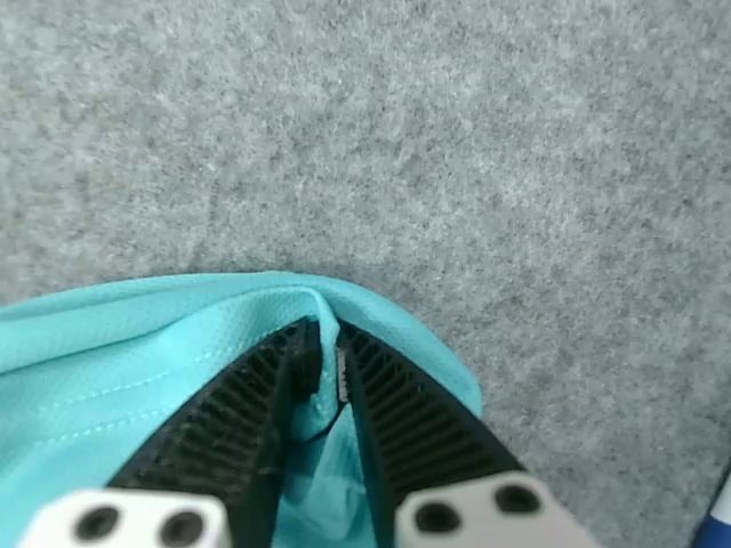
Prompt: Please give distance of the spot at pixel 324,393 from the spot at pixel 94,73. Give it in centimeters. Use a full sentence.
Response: Between the spot at pixel 324,393 and the spot at pixel 94,73, the distance is 9.3 centimeters.

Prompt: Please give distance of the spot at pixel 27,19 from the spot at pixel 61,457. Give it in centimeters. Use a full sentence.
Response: The Euclidean distance from the spot at pixel 27,19 to the spot at pixel 61,457 measures 10.2 centimeters.

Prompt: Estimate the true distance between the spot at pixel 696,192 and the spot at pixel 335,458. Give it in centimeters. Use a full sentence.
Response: The estimated distance from the spot at pixel 335,458 to the spot at pixel 696,192 is 11.3 centimeters.

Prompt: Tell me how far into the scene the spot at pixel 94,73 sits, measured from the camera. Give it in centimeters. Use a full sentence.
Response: The distance from the camera to the spot at pixel 94,73 comes out to 12.4 centimeters.

